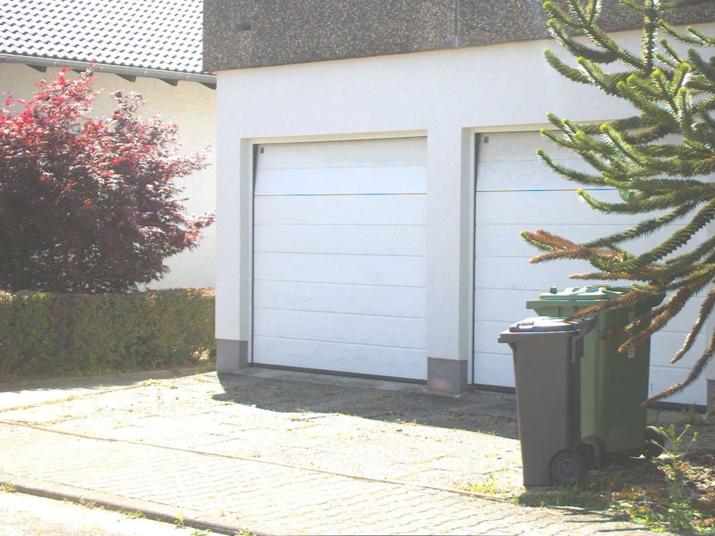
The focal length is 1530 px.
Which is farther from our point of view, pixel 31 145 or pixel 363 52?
pixel 31 145

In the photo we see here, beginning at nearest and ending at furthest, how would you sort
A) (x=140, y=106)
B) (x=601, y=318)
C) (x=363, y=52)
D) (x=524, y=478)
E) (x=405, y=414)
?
(x=601, y=318)
(x=524, y=478)
(x=405, y=414)
(x=363, y=52)
(x=140, y=106)

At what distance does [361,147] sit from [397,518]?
19.8 ft

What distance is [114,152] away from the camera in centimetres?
1726

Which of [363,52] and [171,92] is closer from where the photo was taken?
[363,52]

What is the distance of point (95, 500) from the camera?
861 cm

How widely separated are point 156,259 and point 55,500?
901cm

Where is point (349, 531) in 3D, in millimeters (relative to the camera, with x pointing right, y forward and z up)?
(-39, 7690, -1312)

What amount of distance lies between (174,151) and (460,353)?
32.7 feet

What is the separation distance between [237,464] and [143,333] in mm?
7028

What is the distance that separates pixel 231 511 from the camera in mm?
8238

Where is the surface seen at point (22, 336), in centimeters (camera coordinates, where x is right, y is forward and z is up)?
(-333, 1526, -67)

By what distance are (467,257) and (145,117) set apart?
645cm

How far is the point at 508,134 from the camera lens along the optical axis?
1234cm

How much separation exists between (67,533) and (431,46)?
19.8ft

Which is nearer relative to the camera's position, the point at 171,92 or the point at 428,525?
the point at 428,525

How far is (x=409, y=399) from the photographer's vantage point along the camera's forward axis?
12.5m

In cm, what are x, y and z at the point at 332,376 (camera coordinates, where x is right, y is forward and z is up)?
(-22, 1373, -97)

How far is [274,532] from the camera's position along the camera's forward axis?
7.64 m

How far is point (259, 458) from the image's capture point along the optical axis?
10.1 m

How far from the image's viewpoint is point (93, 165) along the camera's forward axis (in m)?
16.5

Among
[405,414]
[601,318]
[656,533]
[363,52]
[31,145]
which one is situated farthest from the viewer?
[31,145]

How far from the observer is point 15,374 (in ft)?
50.8
